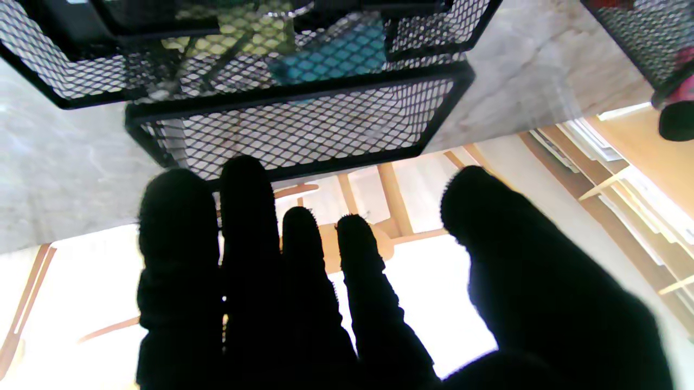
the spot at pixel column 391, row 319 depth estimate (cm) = 10.8
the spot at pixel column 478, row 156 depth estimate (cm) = 37.9
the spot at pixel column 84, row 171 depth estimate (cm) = 23.5
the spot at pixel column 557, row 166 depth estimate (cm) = 36.4
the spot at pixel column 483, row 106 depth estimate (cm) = 30.6
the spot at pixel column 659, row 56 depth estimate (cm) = 15.4
